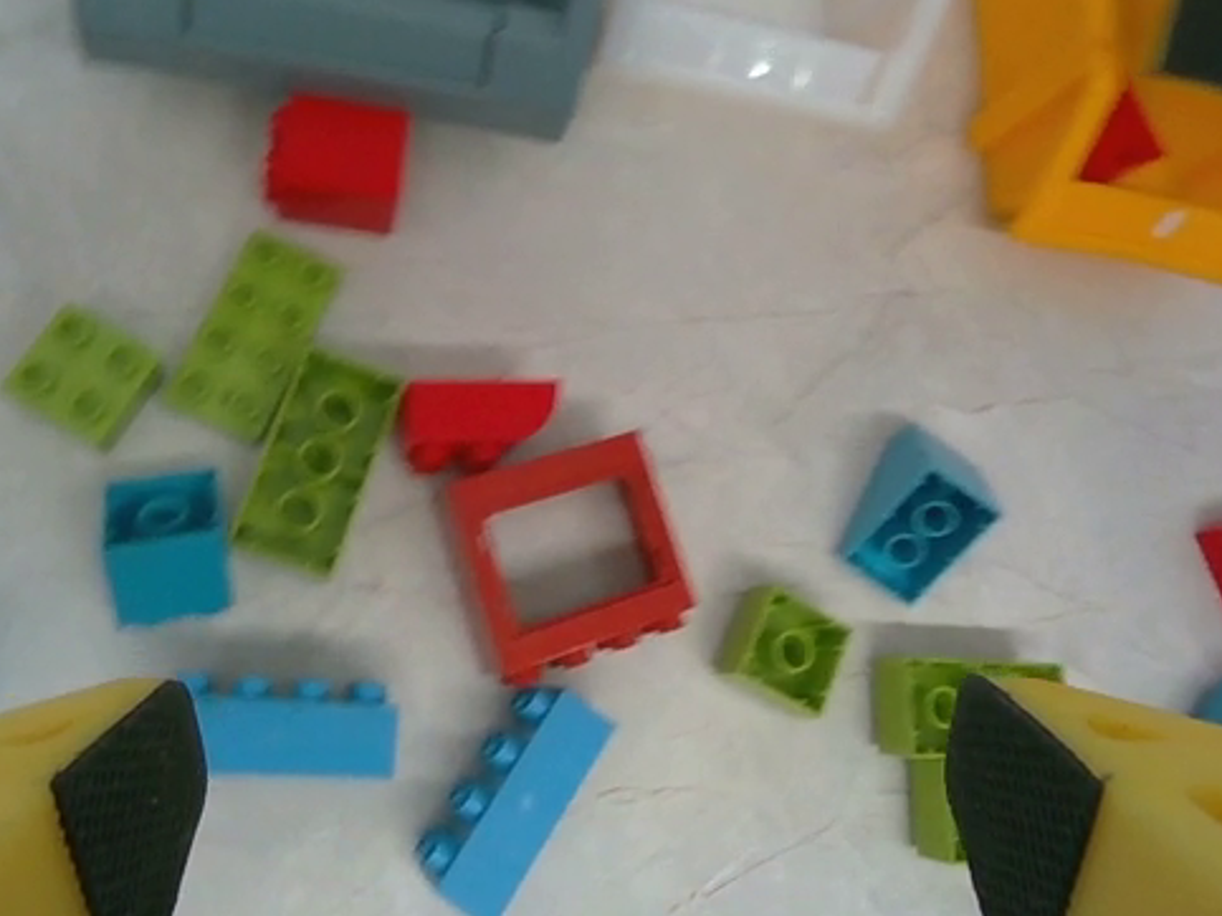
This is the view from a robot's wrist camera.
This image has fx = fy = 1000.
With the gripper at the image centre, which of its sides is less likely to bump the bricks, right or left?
right

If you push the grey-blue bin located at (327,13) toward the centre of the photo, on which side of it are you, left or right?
left

